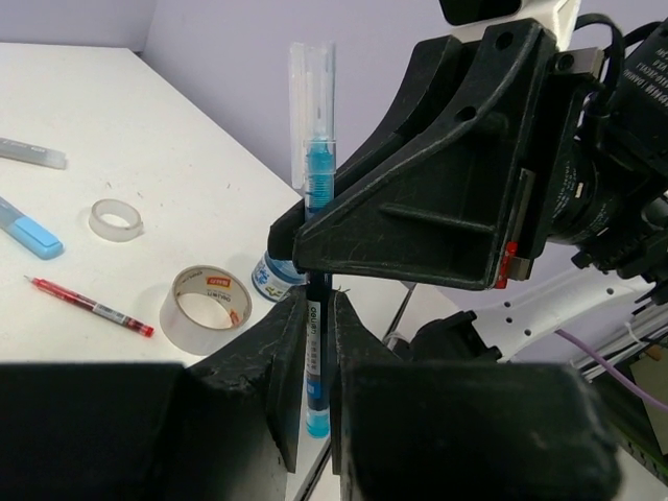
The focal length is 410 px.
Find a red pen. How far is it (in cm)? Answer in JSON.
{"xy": [89, 306], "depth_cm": 38.4}
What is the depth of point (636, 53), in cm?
19.4
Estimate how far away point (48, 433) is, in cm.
3.1
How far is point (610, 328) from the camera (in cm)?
65.9
